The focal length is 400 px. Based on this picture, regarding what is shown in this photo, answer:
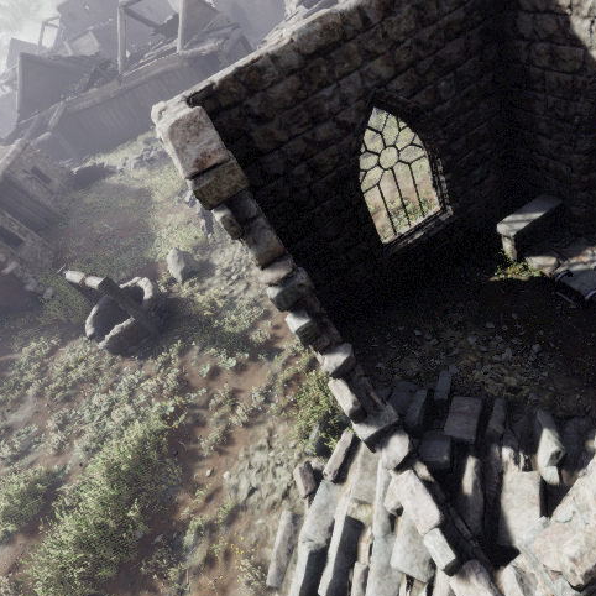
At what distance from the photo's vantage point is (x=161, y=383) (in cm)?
914

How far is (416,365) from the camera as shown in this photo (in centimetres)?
719

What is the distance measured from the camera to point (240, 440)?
25.0 feet

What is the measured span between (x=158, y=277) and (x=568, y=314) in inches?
420

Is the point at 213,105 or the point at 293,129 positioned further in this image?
the point at 293,129

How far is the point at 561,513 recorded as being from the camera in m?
3.38

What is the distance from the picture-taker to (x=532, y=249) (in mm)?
7620

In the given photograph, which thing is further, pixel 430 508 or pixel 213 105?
pixel 213 105

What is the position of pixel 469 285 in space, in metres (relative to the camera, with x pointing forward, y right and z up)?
(8.02, 3.63, 0.29)

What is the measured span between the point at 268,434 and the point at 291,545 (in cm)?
189

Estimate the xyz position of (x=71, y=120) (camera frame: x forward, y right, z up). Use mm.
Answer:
(27221, -15012, 11993)

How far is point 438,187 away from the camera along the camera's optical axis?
25.1 feet

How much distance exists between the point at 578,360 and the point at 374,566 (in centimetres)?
430

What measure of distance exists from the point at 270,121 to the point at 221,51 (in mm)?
20672

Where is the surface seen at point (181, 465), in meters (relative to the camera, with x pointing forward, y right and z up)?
(7.67, -2.05, -2.98)

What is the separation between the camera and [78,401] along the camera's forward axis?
9654mm

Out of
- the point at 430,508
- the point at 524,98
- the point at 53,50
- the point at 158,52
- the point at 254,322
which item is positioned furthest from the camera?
the point at 53,50

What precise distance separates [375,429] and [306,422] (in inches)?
91.9

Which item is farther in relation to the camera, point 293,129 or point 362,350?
point 362,350

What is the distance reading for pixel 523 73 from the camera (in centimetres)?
620

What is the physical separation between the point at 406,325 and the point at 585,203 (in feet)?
13.3

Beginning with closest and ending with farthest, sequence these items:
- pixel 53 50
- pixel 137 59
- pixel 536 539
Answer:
pixel 536 539 → pixel 137 59 → pixel 53 50

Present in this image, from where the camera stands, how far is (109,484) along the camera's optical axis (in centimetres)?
748
